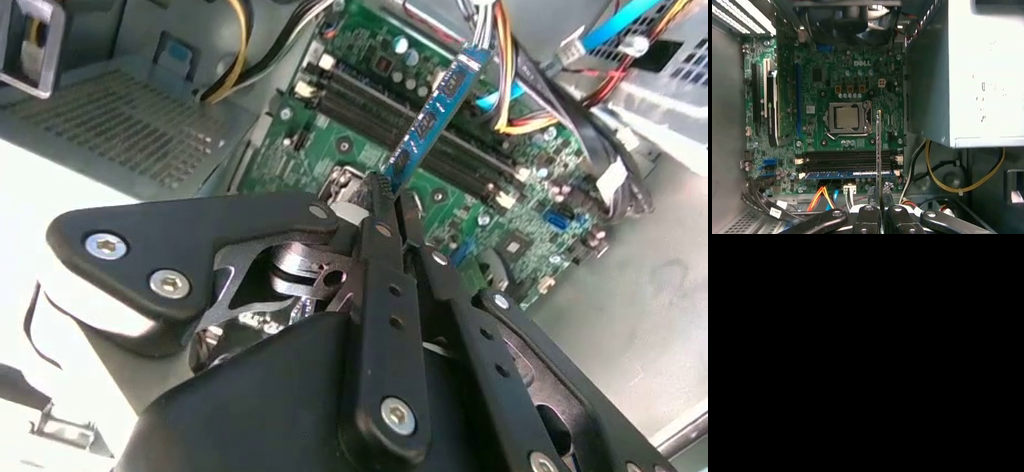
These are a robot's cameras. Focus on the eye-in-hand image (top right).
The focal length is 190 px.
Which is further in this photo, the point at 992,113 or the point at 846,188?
the point at 846,188

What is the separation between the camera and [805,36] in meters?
0.272

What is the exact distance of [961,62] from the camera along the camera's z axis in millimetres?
162

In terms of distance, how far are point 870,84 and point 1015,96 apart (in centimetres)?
18.6

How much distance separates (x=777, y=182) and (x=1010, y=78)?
32.4cm

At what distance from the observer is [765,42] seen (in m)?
0.294

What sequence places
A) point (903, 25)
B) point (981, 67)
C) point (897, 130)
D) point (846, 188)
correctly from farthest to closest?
point (897, 130), point (846, 188), point (903, 25), point (981, 67)

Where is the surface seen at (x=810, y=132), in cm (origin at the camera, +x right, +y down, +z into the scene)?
(-8.8, 2.0, 29.9)

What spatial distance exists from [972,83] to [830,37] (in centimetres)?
16.8

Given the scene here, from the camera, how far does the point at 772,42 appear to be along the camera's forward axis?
0.295m

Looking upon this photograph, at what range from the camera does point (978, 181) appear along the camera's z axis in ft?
0.778

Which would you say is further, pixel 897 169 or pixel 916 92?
pixel 897 169

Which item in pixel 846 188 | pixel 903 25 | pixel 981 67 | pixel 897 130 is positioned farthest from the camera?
pixel 897 130

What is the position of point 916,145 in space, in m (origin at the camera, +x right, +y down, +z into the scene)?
(0.081, 0.043, 0.316)

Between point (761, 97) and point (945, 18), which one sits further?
point (761, 97)

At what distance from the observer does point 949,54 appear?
0.162 meters

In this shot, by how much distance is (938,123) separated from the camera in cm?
18.8

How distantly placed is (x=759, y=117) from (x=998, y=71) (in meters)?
0.303

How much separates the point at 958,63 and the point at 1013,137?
0.261 ft

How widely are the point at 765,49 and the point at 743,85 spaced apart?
0.066 metres

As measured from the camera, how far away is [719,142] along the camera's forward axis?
0.806 ft

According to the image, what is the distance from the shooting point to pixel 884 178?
30.0 cm

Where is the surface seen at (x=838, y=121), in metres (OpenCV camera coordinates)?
(-0.045, 0.003, 0.295)
